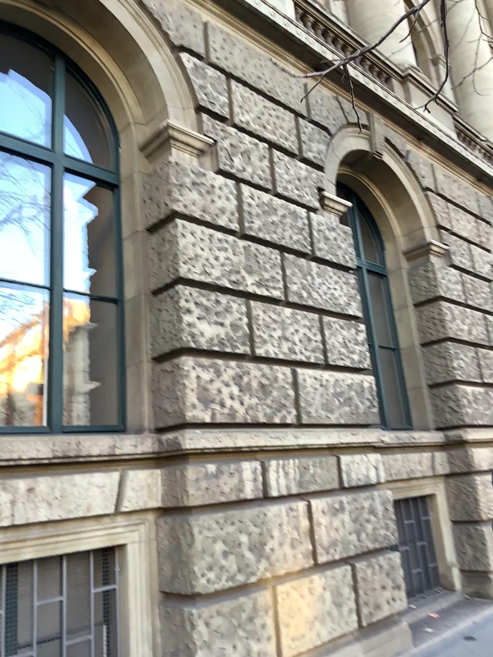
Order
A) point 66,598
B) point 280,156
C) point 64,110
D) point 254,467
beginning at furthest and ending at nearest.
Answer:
point 280,156 > point 64,110 > point 254,467 > point 66,598

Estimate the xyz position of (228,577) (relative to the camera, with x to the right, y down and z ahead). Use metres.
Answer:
(-0.11, 1.63, 3.47)

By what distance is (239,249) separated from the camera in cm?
430

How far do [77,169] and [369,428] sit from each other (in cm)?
330

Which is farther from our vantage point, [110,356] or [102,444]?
[110,356]

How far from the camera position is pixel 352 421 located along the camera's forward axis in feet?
15.5

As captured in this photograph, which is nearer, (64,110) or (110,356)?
(64,110)

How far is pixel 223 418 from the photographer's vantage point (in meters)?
3.73

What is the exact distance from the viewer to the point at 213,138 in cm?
445

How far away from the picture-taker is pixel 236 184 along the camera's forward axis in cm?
448

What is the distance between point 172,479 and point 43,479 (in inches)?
31.8

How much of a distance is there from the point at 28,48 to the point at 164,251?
193 cm

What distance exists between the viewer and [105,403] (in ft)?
15.5

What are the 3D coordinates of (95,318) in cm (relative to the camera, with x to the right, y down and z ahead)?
(-130, -3, 471)

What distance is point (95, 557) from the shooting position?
3.38 metres

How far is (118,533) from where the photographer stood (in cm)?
337

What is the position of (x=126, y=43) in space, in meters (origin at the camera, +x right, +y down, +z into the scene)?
(-0.94, -2.17, 4.27)

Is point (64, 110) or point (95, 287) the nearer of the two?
point (64, 110)

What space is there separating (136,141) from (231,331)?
5.73 ft

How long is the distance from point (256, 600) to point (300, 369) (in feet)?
5.64

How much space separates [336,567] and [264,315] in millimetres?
1982

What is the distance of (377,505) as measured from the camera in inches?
185

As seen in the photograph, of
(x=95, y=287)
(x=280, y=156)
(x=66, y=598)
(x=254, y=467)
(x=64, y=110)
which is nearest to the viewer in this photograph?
(x=66, y=598)
